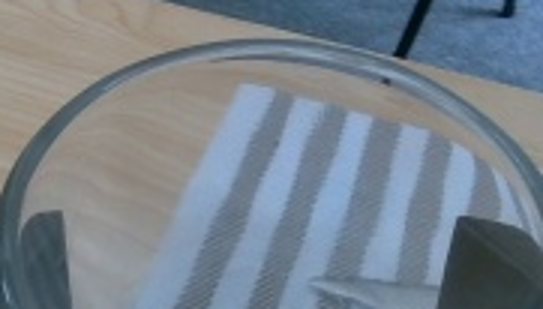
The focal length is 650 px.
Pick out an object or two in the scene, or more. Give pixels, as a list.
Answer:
- clear glass (289,307)

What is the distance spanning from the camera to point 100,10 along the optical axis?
12.56 inches

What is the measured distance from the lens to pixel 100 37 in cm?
30.6

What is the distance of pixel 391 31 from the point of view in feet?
4.40

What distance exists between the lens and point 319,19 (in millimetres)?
1350

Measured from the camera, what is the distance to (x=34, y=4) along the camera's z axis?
319 millimetres

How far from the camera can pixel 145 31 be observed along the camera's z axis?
31.1 centimetres

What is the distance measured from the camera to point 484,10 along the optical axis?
55.30 inches

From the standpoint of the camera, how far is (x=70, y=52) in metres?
0.30
